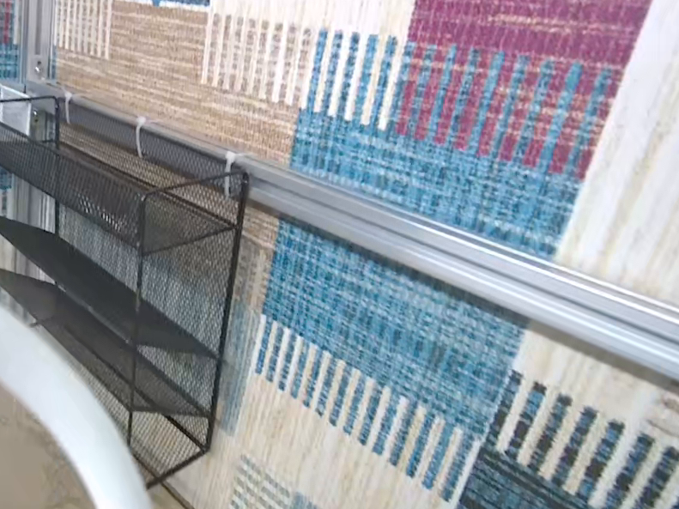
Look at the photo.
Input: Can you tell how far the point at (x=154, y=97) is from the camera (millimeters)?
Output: The point at (x=154, y=97) sits about 613 mm away.
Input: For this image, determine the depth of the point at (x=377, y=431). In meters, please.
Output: The camera is 0.537 m from the point at (x=377, y=431).
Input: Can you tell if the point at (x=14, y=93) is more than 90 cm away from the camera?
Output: No.
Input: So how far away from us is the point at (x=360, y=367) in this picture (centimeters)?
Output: Roughly 53.7 cm from the viewpoint.
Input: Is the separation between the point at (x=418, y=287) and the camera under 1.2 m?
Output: Yes.
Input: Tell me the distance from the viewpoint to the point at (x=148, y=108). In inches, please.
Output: 24.4 in.
